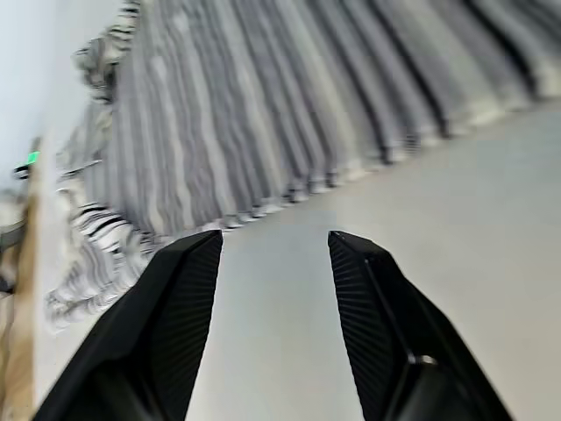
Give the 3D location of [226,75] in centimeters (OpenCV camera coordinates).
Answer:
(-4.3, -11.5, 20.5)

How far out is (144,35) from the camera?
295mm

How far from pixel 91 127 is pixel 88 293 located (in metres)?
0.219

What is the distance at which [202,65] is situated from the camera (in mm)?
224

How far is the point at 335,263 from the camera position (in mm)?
95

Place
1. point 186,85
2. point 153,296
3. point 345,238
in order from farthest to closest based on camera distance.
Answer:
point 186,85, point 345,238, point 153,296

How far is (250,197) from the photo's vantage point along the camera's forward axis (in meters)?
0.175

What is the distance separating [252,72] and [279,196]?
3.83 inches

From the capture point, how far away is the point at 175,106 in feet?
0.785

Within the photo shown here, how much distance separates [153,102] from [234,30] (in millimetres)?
111

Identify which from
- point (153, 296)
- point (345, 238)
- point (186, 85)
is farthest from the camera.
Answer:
point (186, 85)

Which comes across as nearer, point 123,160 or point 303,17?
point 303,17

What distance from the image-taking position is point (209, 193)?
0.198 metres

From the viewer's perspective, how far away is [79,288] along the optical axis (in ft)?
0.908

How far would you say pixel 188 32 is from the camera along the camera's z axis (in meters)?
0.242

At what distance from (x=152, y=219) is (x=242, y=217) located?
103 millimetres

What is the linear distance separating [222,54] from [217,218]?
13.2 centimetres

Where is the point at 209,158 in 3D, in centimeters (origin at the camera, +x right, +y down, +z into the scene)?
(-5.6, -5.1, 20.3)

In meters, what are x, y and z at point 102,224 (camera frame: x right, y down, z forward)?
(-0.171, -0.001, 0.252)

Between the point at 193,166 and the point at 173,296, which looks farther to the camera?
the point at 193,166

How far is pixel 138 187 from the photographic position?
25.3cm

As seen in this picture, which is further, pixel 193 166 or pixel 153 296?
pixel 193 166

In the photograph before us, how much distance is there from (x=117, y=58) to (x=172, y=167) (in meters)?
0.211
